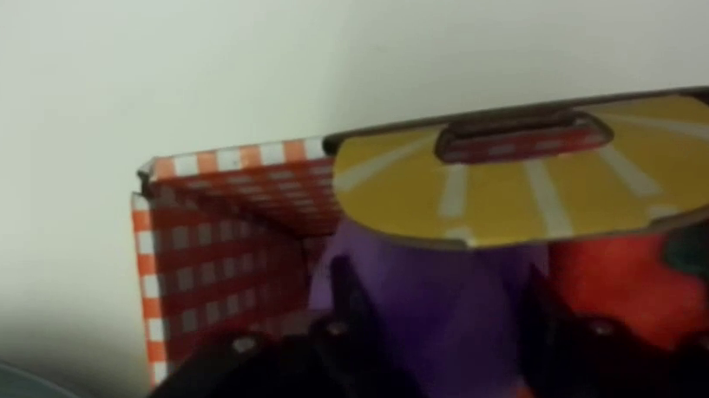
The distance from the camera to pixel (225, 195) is 17.3 centimetres.
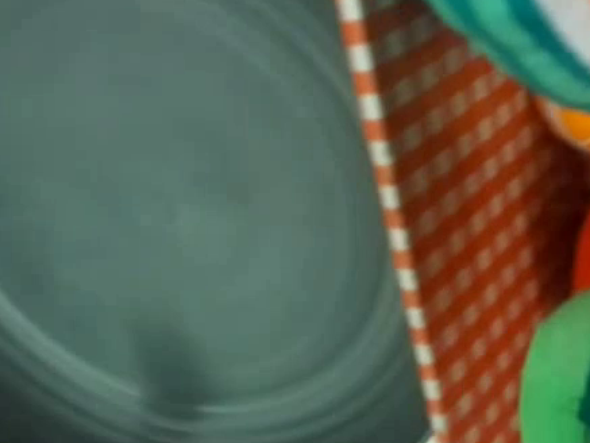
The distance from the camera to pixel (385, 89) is 22.0 centimetres.
